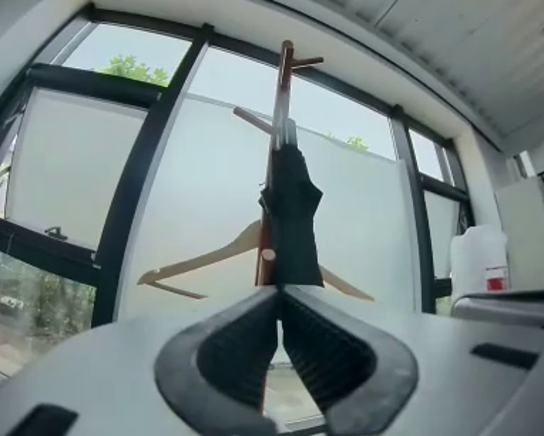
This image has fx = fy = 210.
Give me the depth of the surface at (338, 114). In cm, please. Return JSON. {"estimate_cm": 137.3}
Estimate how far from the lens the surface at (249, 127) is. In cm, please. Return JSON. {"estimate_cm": 108.6}
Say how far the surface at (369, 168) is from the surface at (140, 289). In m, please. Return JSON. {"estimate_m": 1.426}
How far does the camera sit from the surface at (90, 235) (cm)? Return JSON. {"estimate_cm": 80.3}
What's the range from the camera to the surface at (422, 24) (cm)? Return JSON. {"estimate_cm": 97.6}
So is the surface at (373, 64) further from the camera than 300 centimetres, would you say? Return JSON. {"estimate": false}
